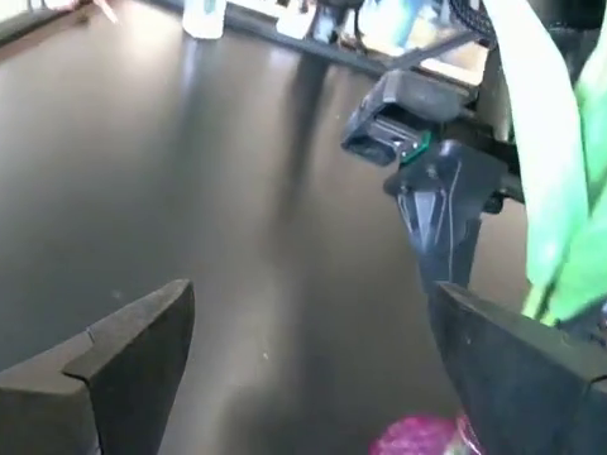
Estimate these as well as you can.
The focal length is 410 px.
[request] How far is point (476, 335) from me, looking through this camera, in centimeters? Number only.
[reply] 8.7
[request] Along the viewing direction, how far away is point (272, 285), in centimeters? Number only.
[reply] 35.2
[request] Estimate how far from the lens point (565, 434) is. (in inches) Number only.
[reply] 2.6
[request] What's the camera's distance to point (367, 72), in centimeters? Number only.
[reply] 73.3
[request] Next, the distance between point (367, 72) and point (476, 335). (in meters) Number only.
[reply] 0.714
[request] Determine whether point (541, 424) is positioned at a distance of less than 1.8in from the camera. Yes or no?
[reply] no
